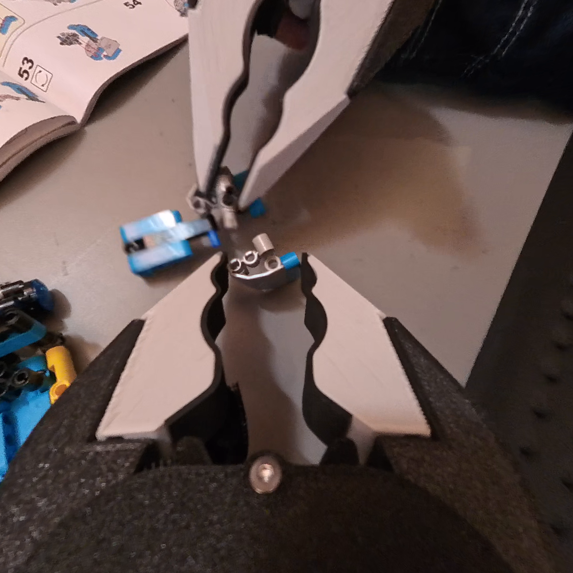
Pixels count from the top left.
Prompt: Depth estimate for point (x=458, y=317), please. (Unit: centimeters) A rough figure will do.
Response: 19 centimeters.

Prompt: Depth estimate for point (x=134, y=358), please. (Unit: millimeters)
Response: 76 millimeters.

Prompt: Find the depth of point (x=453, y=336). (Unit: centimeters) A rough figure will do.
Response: 19 centimeters.

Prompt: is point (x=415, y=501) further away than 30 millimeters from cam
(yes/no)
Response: Yes.

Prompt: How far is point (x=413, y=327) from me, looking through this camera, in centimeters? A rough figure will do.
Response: 18 centimeters.

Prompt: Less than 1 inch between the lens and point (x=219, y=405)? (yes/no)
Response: No.

